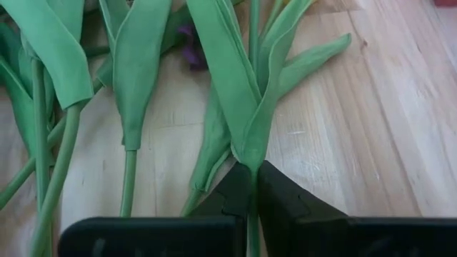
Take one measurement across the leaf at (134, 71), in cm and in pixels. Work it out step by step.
Actual span ≈ 1.7 cm
Edge pixels: (113, 68), (156, 76)
Apparent span = √((156 - 113)² + (76 - 68)²) = 44 px
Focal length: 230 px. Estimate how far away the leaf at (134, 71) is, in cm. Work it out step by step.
Depth = focal length · actual span / apparent span = 230 · 1.7 / 44 = 8.9 cm
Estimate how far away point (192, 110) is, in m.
0.106
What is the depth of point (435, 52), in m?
0.111
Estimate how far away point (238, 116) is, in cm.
9.8
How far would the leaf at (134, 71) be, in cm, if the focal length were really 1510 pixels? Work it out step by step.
Depth = focal length · actual span / apparent span = 1510 · 1.7 / 44 = 58.3 cm
